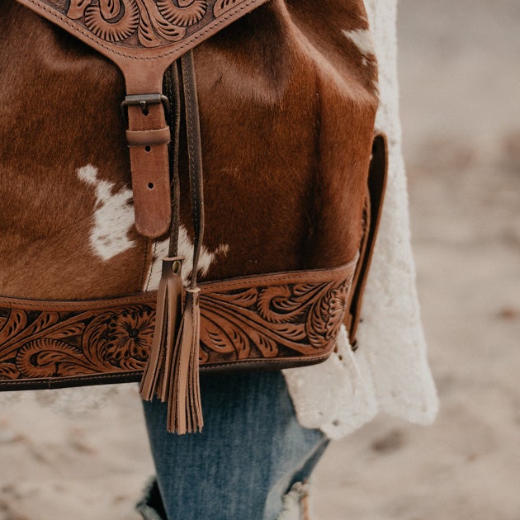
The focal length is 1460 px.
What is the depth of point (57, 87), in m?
0.863
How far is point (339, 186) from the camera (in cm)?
90.3
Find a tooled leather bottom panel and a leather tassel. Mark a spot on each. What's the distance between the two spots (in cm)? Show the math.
Tooled leather bottom panel: at (115, 331), depth ≈ 90.3 cm
Leather tassel: at (163, 331), depth ≈ 87.2 cm
Gap in the image plane ≈ 3.1 cm
Depth gap = 90.3 - 87.2 = 3.1 cm
Total distance = √(gap in the image plane² + depth gap²) = √(3.1² + 3.1²) = 4.4 cm
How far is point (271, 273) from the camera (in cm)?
90.7
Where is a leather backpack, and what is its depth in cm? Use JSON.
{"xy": [128, 96], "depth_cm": 85.7}
